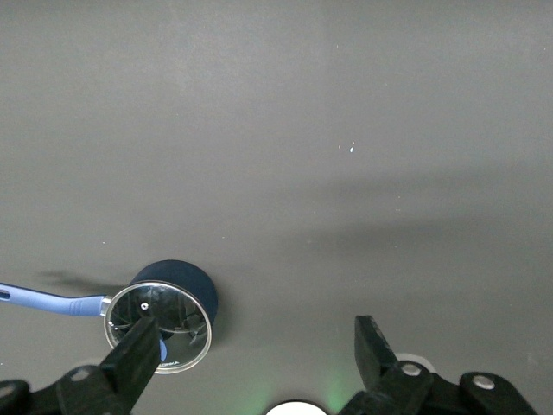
The blue handle seen at x=53, y=300 sits 50.8 cm from the camera.
Of the surface at x=151, y=72 and the surface at x=454, y=322, the more remote from the camera is the surface at x=454, y=322.
Between the surface at x=206, y=105 and the surface at x=508, y=297, the nearer to the camera turns out to be the surface at x=206, y=105.
The surface at x=268, y=177 lies at roughly 53.7 cm from the camera.
The distance between the lens and the surface at x=22, y=235 is 58.0 cm.
